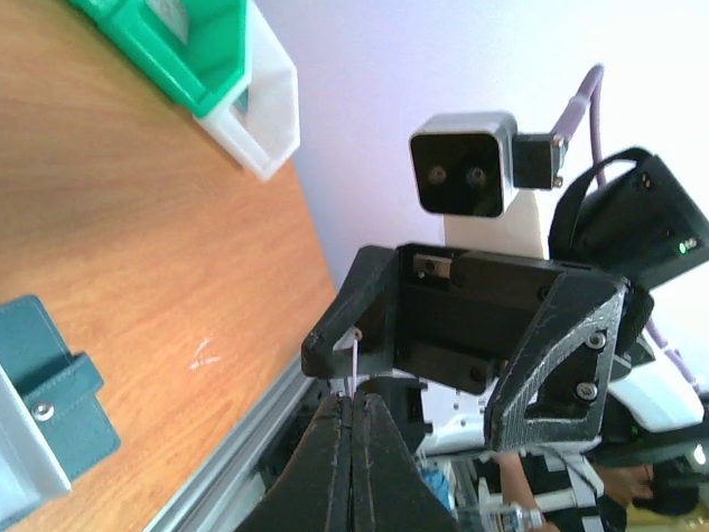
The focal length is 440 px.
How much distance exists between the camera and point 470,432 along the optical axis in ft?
1.503

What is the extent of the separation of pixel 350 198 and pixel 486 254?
1.819 ft

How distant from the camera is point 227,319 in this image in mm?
452

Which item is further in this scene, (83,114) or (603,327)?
(83,114)

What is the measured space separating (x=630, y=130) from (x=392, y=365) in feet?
1.940

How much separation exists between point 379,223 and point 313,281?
0.159m

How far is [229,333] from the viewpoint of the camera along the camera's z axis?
1.473 feet

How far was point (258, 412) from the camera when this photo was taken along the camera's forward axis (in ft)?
1.516

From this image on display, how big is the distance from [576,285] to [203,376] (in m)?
0.333

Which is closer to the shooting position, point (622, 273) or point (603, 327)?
point (603, 327)

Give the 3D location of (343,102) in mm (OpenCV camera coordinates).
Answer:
(-19, -267, 712)

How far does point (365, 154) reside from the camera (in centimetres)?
72.3

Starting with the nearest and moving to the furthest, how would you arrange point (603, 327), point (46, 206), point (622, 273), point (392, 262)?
1. point (603, 327)
2. point (392, 262)
3. point (622, 273)
4. point (46, 206)

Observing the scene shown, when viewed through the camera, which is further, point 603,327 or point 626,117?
point 626,117

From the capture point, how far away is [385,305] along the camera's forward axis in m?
0.218

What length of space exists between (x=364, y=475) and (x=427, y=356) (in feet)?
0.543

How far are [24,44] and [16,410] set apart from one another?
26.0 centimetres

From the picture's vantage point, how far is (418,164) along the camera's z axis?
0.201 meters

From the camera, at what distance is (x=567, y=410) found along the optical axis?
0.560 ft

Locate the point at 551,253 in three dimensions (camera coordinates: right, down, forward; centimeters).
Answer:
(11.5, -0.7, 25.6)

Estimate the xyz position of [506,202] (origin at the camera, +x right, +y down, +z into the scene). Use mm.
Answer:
(66, -28, 189)

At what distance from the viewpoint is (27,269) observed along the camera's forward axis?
272mm

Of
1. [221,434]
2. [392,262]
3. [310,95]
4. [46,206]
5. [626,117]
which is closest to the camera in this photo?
[392,262]
